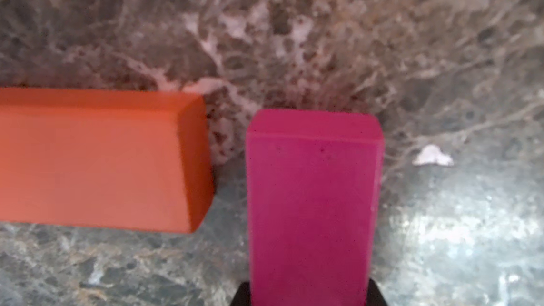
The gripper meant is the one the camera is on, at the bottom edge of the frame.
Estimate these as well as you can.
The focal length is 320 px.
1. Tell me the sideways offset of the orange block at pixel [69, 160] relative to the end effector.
left 54 mm
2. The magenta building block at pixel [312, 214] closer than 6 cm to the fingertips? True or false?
true
